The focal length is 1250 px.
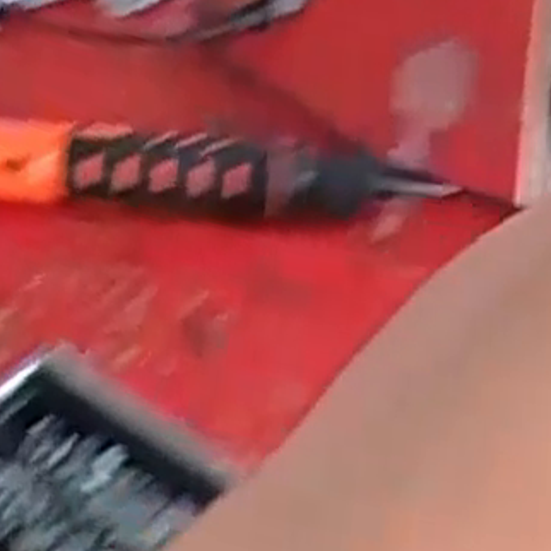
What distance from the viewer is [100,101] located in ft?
2.54

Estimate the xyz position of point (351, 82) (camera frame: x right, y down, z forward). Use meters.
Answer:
(0.056, -0.141, 0.918)

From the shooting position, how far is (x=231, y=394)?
576mm

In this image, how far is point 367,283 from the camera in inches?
24.90

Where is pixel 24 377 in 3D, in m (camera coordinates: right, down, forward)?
(-0.103, 0.042, 0.517)

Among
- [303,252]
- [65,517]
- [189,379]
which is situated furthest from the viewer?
[303,252]

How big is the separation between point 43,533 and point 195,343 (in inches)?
5.04

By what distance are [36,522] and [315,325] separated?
0.17m

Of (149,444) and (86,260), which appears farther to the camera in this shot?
(86,260)

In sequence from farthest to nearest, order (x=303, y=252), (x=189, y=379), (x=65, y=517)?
1. (x=303, y=252)
2. (x=189, y=379)
3. (x=65, y=517)

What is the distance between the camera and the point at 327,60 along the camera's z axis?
0.91 m

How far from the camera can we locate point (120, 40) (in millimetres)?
768

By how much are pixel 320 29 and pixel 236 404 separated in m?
0.40

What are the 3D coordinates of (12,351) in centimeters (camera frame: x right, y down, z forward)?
(-12.1, 3.5, 57.4)

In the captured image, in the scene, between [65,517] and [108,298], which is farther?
[108,298]

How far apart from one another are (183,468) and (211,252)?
0.505 ft

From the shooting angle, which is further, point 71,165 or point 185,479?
point 71,165

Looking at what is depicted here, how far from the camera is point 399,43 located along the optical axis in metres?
0.91

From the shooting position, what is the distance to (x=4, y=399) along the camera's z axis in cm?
51.0

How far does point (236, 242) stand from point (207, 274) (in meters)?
0.03

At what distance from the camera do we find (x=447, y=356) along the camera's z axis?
30.0 cm

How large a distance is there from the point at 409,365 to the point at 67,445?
255mm

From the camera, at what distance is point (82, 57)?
2.498 feet
